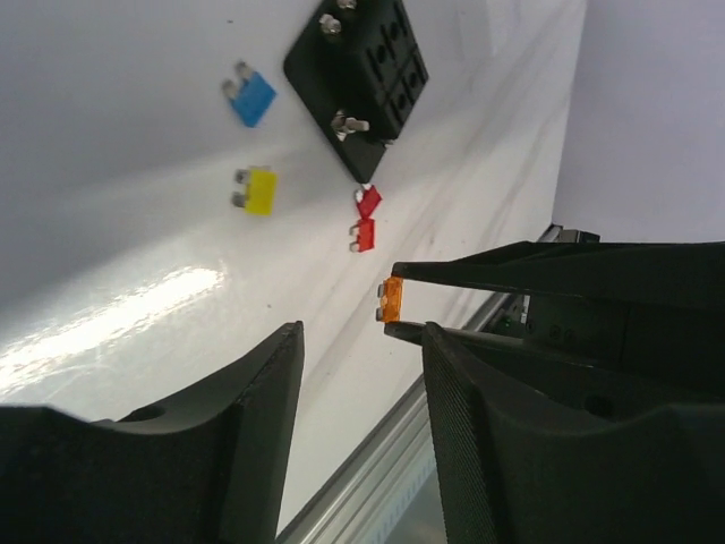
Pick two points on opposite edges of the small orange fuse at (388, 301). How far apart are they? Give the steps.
Real span ≈ 1.8 cm
Edge pixels: (388, 322), (390, 277)
Apparent span = √((390 − 388)² + (322 − 277)²) = 45 px
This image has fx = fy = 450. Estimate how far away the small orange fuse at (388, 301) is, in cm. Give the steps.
Distance from the camera = focal length × real span ÷ apparent span = 450 × 1.8 ÷ 45 = 18.0 cm
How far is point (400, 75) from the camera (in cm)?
22.5
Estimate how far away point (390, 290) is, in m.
0.176
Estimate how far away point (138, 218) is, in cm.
15.3
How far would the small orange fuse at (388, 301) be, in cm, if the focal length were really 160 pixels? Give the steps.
Distance from the camera = focal length × real span ÷ apparent span = 160 × 1.8 ÷ 45 = 6.4 cm
